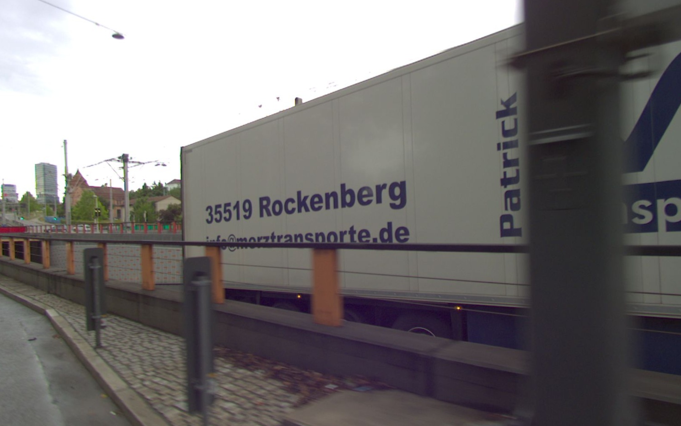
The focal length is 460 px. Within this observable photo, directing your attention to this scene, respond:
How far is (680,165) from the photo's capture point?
3907 millimetres

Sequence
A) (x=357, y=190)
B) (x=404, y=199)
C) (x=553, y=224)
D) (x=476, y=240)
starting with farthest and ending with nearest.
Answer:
(x=357, y=190), (x=404, y=199), (x=476, y=240), (x=553, y=224)

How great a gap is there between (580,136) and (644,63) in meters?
0.34

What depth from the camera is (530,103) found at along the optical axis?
2271 mm

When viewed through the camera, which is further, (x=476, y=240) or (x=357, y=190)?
(x=357, y=190)

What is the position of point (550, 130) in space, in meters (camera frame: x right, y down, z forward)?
(0.94, -0.36, 2.12)

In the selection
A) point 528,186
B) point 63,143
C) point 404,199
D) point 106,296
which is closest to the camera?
point 528,186

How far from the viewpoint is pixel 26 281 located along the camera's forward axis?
1141 centimetres

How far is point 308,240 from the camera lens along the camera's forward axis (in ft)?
14.4

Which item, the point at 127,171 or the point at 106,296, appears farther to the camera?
the point at 127,171

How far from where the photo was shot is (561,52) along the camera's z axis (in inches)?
79.4

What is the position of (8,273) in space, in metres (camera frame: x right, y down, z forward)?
(-9.81, 1.75, 12.96)

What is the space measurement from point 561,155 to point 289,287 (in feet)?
18.0

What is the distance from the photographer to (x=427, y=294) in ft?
17.9

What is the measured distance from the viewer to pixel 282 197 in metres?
7.25

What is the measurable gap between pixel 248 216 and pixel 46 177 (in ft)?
192

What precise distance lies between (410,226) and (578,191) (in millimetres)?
3637

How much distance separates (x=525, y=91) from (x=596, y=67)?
0.29 m

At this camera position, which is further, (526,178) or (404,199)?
(404,199)

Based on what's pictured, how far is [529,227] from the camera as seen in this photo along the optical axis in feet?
7.09

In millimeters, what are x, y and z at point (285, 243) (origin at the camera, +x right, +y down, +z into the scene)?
(-557, 298, 4559)

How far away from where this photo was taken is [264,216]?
7.56 m

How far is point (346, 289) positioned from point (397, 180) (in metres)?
1.65
